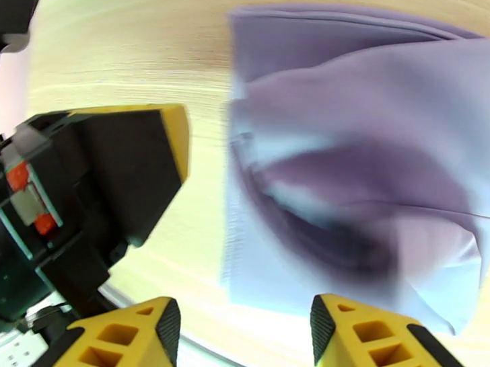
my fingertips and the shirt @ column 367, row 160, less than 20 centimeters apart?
Yes.
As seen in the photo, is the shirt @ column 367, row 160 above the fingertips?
Yes.
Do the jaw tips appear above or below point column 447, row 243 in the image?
Below.
